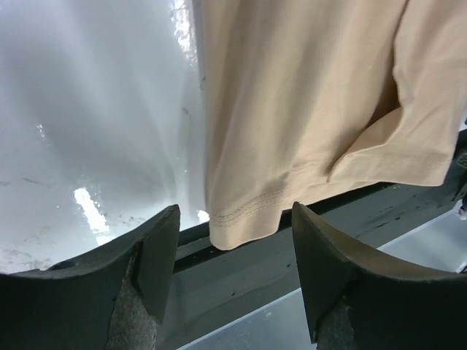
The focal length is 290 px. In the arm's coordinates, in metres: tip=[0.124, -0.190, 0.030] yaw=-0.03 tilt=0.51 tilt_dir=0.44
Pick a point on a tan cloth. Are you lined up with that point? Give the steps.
Tan cloth: pixel (336, 96)
Spot straight below the gripper: (230, 206)
Error right in the picture ≈ 0.078 m
Error up in the picture ≈ 0.040 m
Picture right, in the arm's axes = (cos(yaw), sin(yaw)) = (cos(-0.03), sin(-0.03)) = (1.000, -0.030)
Picture up, in the arm's axes = (-sin(yaw), cos(yaw)) = (0.030, 1.000)
Move = error right × picture right + error up × picture up = 0.078 × (1.000, -0.030) + 0.040 × (0.030, 1.000) = (0.079, 0.038) m
Goal = tip + move = (0.124, -0.190) + (0.079, 0.038) = (0.203, -0.152) m
Distance to move = √(0.079² + 0.038²) = 0.088 m
Lined up (within 0.02 m)? 0.088 ≥ 0.02, so no
